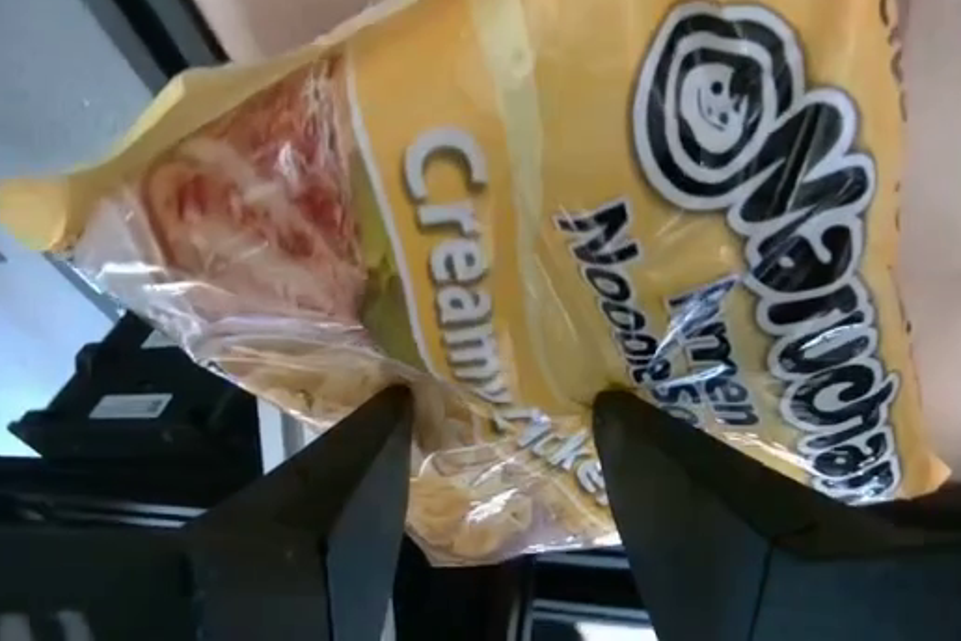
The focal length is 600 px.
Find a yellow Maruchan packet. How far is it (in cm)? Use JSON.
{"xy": [596, 271], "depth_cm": 8.4}
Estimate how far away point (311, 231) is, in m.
0.087
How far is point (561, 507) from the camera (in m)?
0.116
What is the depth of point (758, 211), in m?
0.076
